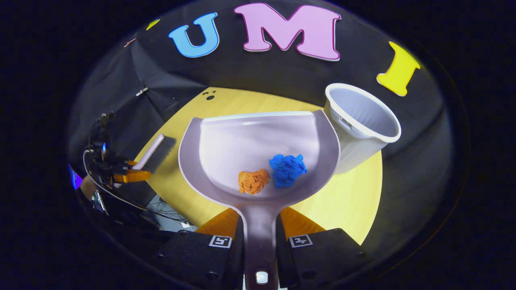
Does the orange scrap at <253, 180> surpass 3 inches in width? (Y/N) N
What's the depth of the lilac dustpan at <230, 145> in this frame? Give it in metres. It's 0.161 metres away.
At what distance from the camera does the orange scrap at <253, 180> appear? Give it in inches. Depth: 5.6 inches.
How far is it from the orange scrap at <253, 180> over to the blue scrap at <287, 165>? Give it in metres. My estimate is 0.044 metres.
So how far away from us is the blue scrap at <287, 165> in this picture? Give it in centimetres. Approximately 14.6 centimetres.
